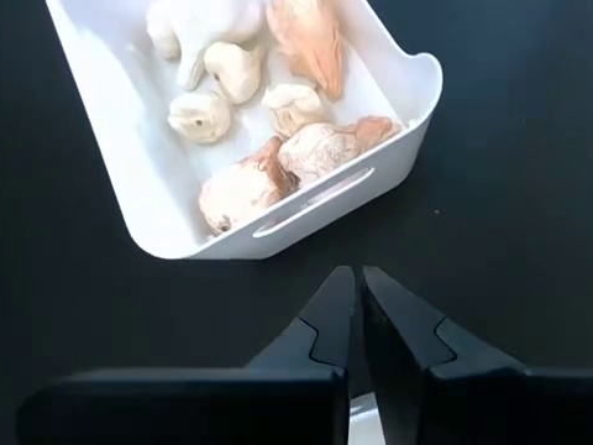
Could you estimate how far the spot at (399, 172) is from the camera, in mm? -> 201 mm.
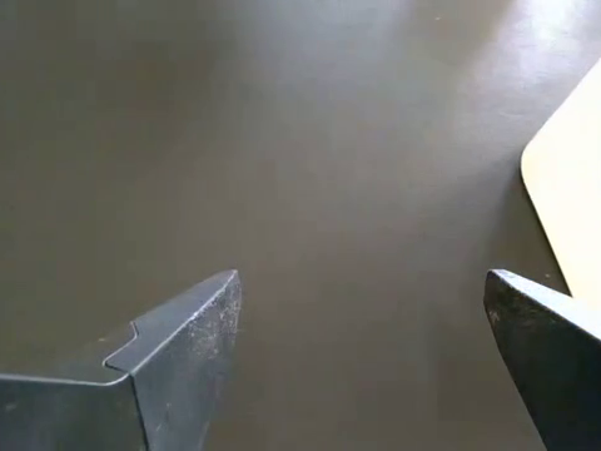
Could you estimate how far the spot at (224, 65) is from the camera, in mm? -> 205 mm.
